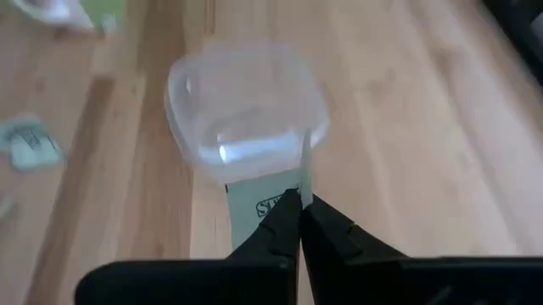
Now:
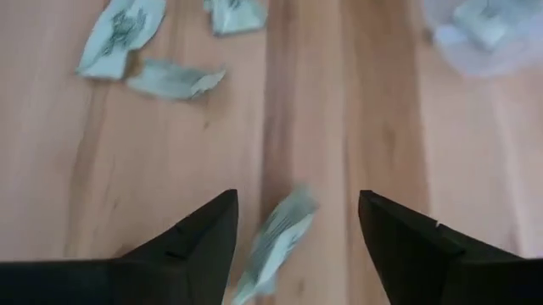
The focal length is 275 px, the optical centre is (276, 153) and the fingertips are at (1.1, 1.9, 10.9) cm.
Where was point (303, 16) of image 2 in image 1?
[101, 148]
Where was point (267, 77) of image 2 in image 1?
[55, 204]
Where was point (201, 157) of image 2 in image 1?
out of view
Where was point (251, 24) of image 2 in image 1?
[50, 159]
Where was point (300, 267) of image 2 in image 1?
out of view
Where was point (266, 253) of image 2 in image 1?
out of view
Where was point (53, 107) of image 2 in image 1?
out of view
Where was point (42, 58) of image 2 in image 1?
out of view
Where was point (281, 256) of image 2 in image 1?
out of view
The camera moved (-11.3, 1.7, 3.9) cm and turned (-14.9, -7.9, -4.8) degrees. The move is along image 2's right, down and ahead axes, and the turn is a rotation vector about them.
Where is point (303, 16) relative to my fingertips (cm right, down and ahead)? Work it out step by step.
Match in image 1: (101, 148)
Lens distortion: small
With the camera's turn undone = (101, 148) rotated by (14.9, 7.9, 4.8) degrees = (148, 65)
Shift in x = 148 - 303 = -155 px
Pixels from centre = 148 - 276 = -128 px
Depth = (focal length * move right - pixels from centre * move ahead) / shift = (275 * (-11.3) - (-128) * 3.9) / (-155) = (-3107.5 - (-499.2)) / (-155) = -2608.3 / (-155) = 16.8 cm
Right of the camera = (x - centre x) * depth / focal length = (303 - 276) * 16.8 / 275 = 1.6 cm
Down from the camera = (y - centre y) * depth / focal length = (16 - 153) * 16.8 / 275 = -8.4 cm
Offset = (right, down, depth) - fingertips = (1.6, -8.4, 16.8) - (1.1, 1.9, 10.9) = (0.5, -10.3, 5.9) cm
Between the fingers? no
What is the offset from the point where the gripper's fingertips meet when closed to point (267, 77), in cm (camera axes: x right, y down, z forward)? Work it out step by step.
Match in image 1: (55, 204)
Lens distortion: small
With the camera's turn undone = (55, 204) rotated by (14.9, 7.9, 4.8) degrees = (112, 115)
Shift in x = 112 - 267 = -155 px
Pixels from centre = 112 - 276 = -164 px
Depth = (focal length * move right - pixels from centre * move ahead) / shift = (275 * (-11.3) - (-164) * 3.9) / (-155) = (-3107.5 - (-639.6)) / (-155) = -2467.9 / (-155) = 15.9 cm
Right of the camera = (x - centre x) * depth / focal length = (267 - 276) * 15.9 / 275 = -0.5 cm
Down from the camera = (y - centre y) * depth / focal length = (77 - 153) * 15.9 / 275 = -4.4 cm
Offset = (right, down, depth) - fingertips = (-0.5, -4.4, 15.9) - (1.1, 1.9, 10.9) = (-1.6, -6.3, 5.0) cm
Between the fingers? no
